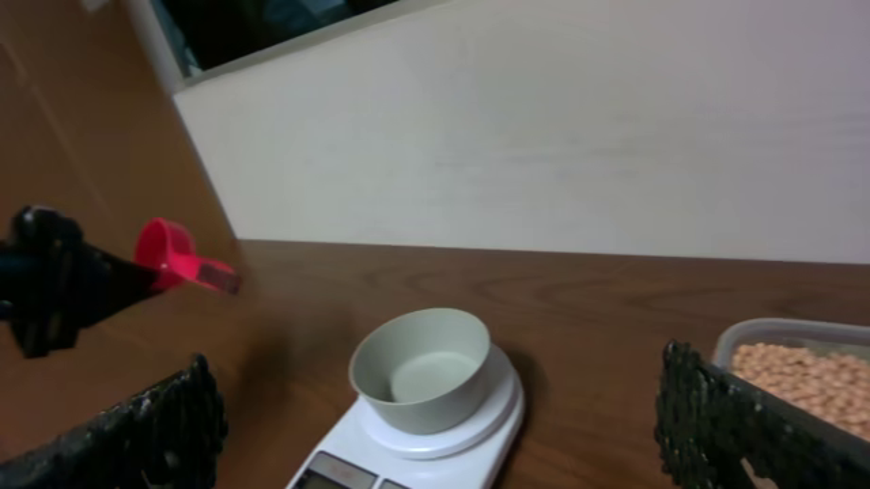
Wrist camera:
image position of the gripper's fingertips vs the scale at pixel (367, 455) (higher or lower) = higher
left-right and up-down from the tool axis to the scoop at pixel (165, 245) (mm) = left: 243 and down: 97
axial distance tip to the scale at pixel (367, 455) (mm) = 185
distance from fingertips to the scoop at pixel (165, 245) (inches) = 15.3
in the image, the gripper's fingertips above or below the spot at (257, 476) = above
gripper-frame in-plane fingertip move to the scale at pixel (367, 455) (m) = left: 0.053 and down: 0.240
